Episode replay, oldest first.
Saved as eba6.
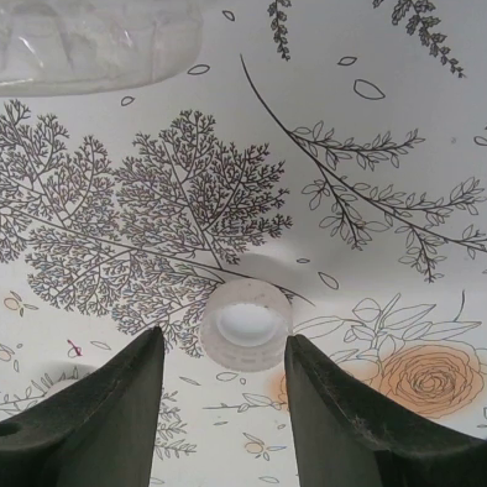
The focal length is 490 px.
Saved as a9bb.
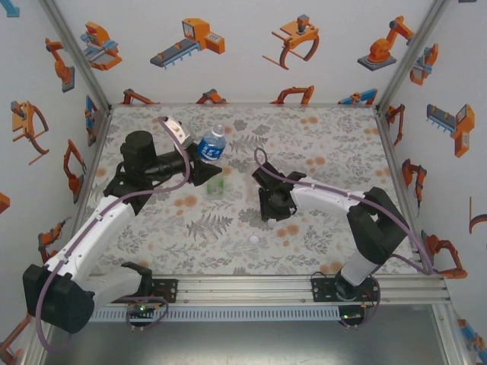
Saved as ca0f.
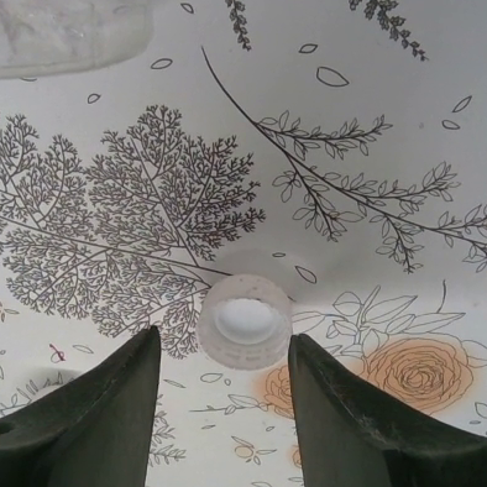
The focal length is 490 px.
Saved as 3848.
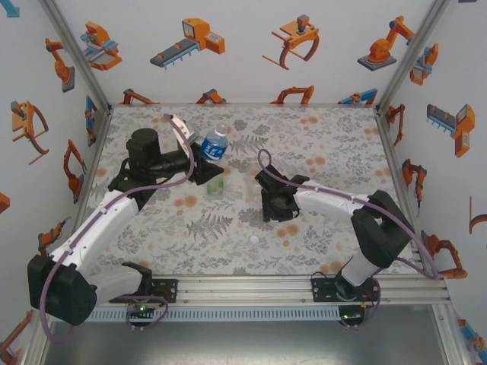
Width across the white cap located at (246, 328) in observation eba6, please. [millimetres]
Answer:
30 mm
